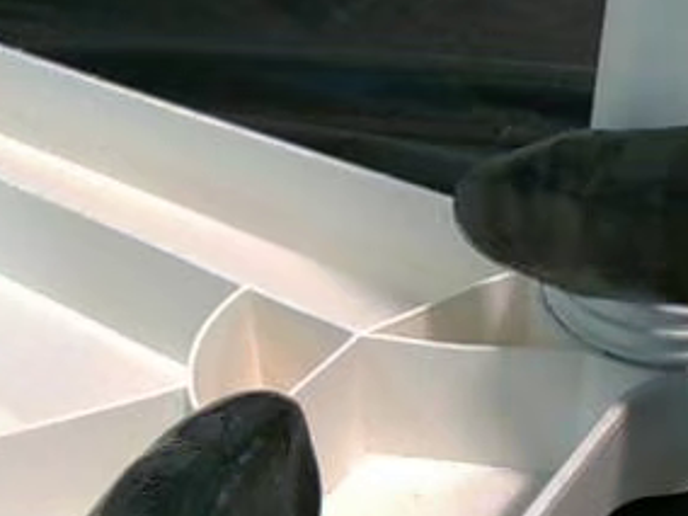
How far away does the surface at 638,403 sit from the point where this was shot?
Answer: 16.7 cm.
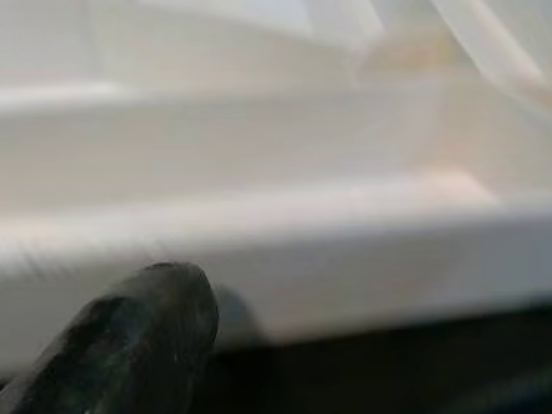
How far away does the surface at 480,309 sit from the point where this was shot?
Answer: 12.7 cm.
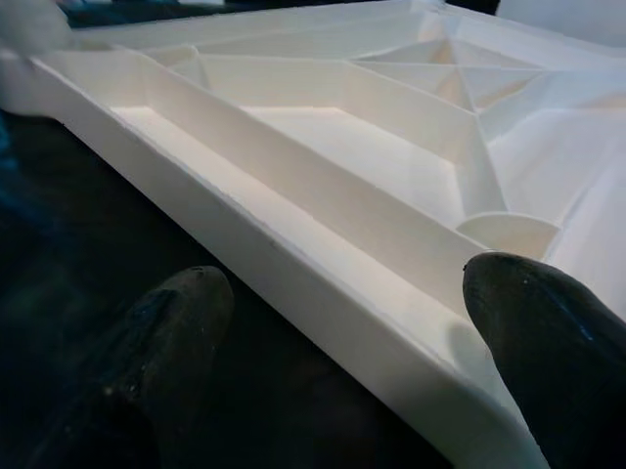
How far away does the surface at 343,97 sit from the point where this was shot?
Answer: 25.3 cm.
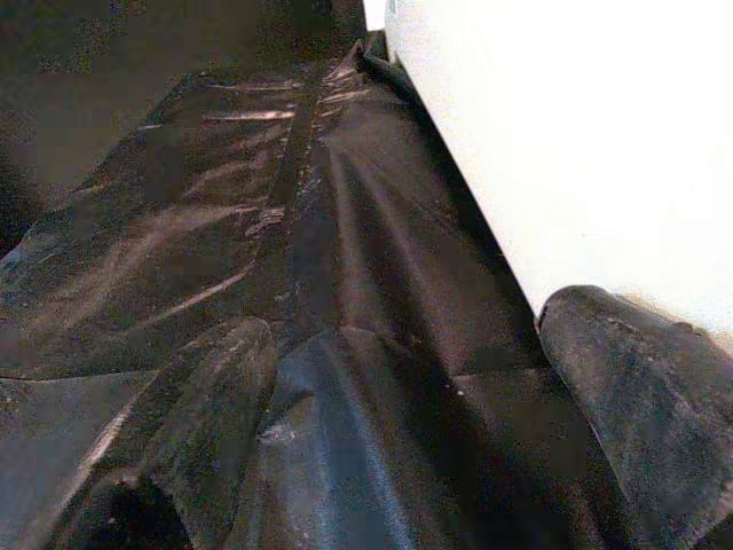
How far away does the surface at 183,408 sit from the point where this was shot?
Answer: 6.6 cm.
